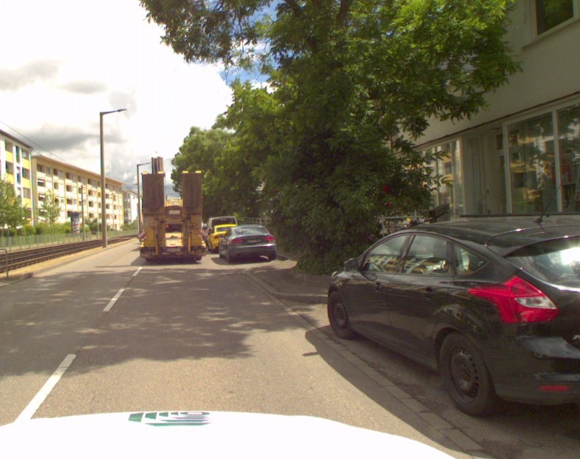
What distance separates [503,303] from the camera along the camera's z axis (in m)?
4.02

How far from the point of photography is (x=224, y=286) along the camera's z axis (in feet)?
38.6

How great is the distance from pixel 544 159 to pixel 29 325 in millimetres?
11793

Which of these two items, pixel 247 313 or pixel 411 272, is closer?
pixel 411 272

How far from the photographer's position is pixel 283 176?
41.4 feet

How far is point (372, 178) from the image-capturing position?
1150 cm

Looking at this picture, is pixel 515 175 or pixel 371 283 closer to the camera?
pixel 371 283

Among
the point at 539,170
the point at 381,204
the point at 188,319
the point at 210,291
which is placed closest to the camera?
the point at 188,319

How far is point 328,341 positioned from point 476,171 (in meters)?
10.4

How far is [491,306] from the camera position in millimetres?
4090

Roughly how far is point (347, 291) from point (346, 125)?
4993 mm

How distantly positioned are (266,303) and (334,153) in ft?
14.6

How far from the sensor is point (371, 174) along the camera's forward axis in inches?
452

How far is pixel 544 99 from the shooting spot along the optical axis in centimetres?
1298

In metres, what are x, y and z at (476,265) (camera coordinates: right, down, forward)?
(1.35, 0.27, 4.38)

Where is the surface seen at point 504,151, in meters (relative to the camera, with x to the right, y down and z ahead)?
(5.82, -2.24, 16.41)

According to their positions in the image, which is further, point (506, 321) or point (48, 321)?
point (48, 321)

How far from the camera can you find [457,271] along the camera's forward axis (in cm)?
452

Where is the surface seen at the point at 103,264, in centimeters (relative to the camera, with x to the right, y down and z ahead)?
(-741, 137, 1864)

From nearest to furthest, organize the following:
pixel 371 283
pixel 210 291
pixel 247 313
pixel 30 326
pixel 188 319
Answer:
pixel 371 283 < pixel 30 326 < pixel 188 319 < pixel 247 313 < pixel 210 291

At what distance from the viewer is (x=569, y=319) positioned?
388cm

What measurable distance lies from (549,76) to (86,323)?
37.0 feet

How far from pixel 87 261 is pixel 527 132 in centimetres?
1614
